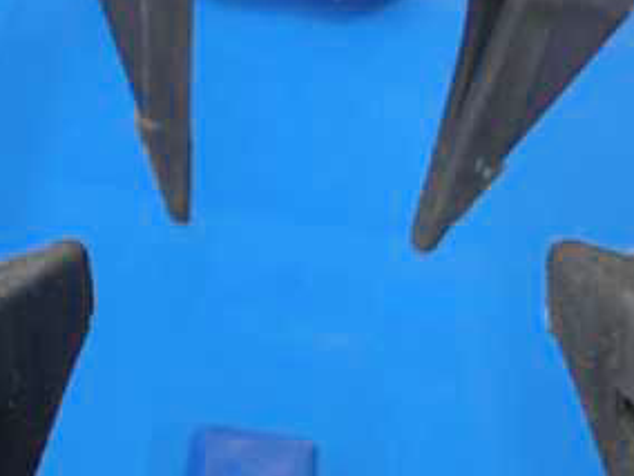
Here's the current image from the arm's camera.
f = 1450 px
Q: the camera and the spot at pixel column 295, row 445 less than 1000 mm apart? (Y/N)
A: Y
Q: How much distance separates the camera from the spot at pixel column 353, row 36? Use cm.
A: 74.7 cm
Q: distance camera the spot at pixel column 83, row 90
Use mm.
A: 674 mm
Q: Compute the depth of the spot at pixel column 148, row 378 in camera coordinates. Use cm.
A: 53.5 cm
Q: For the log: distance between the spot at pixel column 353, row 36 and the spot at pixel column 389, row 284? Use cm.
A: 19.5 cm
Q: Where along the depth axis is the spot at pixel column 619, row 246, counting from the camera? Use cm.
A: 63.6 cm
